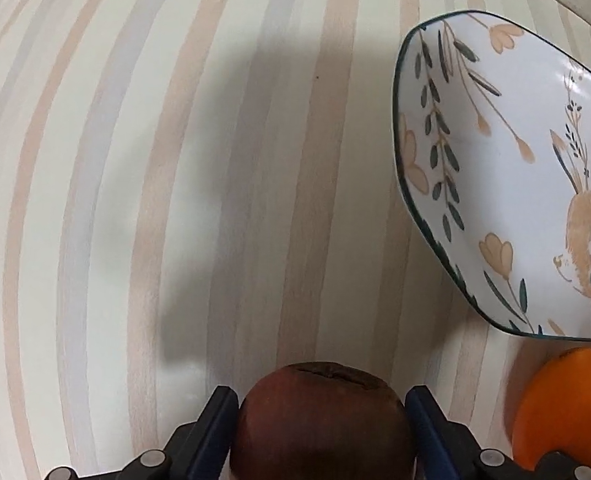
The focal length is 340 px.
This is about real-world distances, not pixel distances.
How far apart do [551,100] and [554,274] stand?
0.330 feet

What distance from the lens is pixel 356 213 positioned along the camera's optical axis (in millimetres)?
135

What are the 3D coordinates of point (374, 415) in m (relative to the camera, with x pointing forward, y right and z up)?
(0.084, 0.022, -0.049)

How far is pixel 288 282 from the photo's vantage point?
0.131 metres

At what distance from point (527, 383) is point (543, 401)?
34mm

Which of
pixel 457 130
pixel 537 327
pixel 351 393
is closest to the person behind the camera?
pixel 351 393

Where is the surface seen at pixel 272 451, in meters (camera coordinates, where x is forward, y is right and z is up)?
(0.079, -0.007, -0.057)

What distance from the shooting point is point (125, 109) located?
133mm

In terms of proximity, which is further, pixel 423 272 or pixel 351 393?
pixel 423 272

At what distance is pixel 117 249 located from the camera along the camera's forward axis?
127mm

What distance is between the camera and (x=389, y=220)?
0.446 ft

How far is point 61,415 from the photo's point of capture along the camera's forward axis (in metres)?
0.118

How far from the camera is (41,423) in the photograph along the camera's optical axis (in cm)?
11.6

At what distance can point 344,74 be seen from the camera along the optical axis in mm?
141

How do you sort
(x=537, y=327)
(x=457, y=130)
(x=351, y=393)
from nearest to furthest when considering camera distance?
(x=351, y=393), (x=537, y=327), (x=457, y=130)

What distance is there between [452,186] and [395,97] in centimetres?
4.6

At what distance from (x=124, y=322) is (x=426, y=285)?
12.8 centimetres

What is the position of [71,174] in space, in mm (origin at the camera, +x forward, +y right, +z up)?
(128, -101, 34)

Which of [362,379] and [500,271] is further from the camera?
[500,271]

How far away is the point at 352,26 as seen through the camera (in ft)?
0.472

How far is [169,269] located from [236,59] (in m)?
0.097

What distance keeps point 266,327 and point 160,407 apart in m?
0.059

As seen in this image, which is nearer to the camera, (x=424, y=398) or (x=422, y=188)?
(x=424, y=398)
